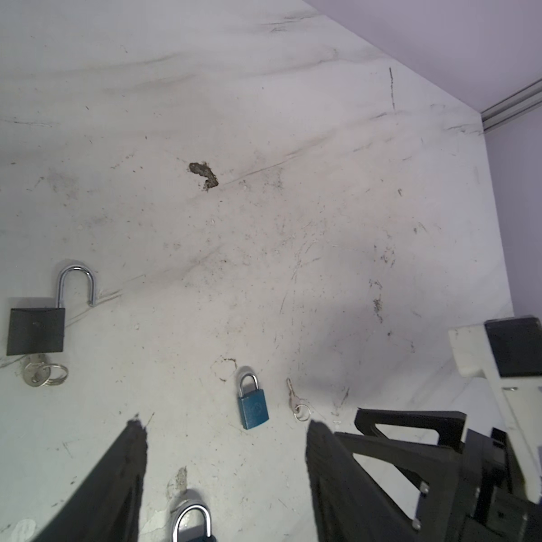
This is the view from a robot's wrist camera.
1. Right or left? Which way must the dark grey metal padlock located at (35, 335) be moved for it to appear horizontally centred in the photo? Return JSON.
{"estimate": "right"}
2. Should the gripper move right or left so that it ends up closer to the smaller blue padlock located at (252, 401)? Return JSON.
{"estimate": "right"}
